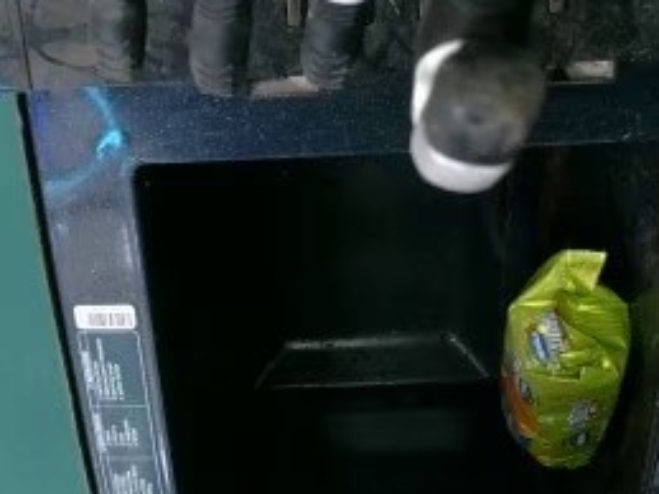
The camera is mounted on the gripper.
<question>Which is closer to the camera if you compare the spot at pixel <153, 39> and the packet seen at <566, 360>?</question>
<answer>spot at pixel <153, 39></answer>
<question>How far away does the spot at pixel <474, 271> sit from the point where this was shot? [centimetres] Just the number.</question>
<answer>57.4</answer>
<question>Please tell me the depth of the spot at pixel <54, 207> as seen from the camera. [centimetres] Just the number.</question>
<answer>28.4</answer>
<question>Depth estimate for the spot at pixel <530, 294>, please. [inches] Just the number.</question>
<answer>14.0</answer>
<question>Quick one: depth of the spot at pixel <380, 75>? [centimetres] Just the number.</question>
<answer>26.3</answer>
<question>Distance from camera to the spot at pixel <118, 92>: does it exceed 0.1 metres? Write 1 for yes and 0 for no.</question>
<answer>1</answer>
